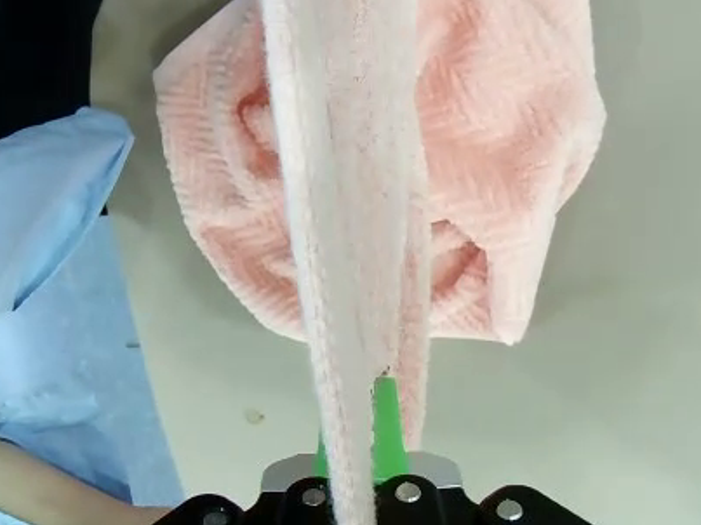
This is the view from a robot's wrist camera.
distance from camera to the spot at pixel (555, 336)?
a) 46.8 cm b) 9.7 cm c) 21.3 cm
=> a
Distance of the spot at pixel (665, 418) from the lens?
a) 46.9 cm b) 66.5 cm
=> a
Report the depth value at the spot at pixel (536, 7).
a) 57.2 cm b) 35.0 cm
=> b
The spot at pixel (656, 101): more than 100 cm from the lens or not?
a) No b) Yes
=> a
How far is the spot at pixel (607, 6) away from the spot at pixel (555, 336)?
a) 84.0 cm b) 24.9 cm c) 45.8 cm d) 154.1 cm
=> b
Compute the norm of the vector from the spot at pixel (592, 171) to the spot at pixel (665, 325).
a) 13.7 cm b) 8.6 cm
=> a
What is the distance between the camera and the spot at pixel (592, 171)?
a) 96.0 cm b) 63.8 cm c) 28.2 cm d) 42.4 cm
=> d
